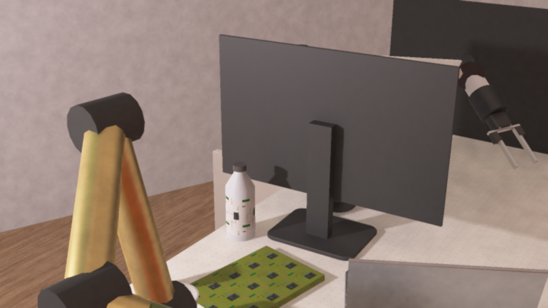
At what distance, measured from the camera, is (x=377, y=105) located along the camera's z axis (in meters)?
1.400

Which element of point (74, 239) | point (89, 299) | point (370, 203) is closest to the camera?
point (89, 299)

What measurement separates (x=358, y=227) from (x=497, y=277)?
531mm

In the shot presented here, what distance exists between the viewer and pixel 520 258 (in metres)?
1.491

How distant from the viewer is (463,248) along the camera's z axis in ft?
5.017

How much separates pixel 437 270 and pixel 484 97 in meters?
0.731

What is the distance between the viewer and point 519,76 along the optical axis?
6.656 ft

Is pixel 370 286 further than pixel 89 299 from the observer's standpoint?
Yes

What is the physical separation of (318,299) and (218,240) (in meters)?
0.320

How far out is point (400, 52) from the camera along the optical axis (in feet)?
7.288

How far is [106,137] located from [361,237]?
78.1 cm

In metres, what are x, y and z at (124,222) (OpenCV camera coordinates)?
(-0.218, 0.099, 0.990)

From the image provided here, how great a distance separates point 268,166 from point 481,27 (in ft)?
2.895

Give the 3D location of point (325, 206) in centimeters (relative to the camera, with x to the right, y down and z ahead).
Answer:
(11.5, 11.7, 151.7)

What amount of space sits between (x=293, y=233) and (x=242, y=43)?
0.450 metres

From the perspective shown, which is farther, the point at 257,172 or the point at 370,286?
the point at 257,172

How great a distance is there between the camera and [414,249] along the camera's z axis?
1.526 metres

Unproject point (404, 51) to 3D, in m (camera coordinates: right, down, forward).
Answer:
(0.425, -0.336, 2.212)

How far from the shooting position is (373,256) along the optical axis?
1495 mm

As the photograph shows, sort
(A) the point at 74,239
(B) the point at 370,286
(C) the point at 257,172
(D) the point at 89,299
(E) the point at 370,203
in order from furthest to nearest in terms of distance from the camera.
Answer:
(C) the point at 257,172, (E) the point at 370,203, (B) the point at 370,286, (A) the point at 74,239, (D) the point at 89,299

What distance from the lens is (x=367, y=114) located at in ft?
4.657

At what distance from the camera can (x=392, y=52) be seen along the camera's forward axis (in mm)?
2236

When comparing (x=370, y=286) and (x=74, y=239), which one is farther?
(x=370, y=286)
